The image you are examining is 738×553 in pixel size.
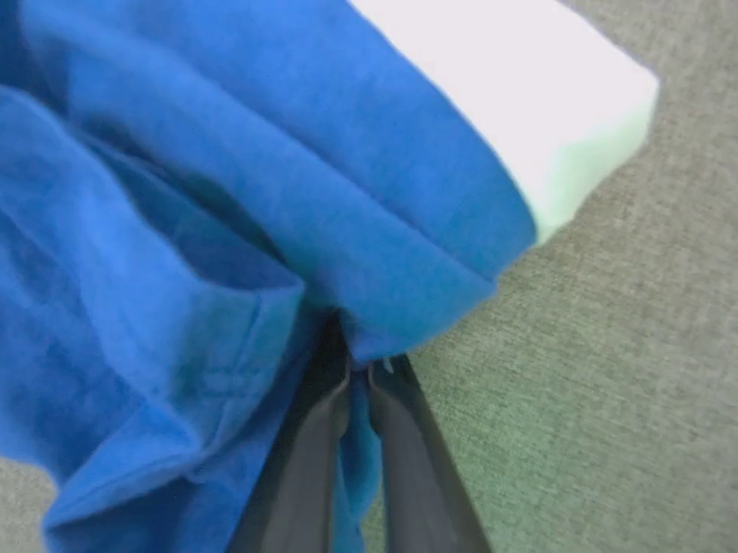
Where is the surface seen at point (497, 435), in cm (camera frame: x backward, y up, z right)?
(-10.1, -4.2, 3.4)

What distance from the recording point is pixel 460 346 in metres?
0.10

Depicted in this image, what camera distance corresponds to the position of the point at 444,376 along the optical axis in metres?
0.10

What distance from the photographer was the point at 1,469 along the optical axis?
0.362 feet

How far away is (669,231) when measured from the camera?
101 mm

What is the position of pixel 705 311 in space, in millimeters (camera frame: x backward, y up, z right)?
(-100, -9, 89)

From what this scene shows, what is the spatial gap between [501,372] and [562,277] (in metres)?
0.03

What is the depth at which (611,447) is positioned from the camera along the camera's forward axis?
10.0 cm

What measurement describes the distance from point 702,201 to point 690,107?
0.03m

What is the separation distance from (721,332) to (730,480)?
0.04 m

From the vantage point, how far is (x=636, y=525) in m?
0.10

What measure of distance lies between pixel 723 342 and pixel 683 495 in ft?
0.14

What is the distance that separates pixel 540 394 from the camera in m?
0.10

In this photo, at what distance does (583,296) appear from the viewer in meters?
0.10

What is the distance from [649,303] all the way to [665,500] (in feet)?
0.17

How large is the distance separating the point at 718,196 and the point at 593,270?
0.04 metres

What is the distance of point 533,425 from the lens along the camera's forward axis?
0.10 metres

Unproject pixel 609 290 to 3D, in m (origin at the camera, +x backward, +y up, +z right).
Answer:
(-0.100, -0.004, 0.063)
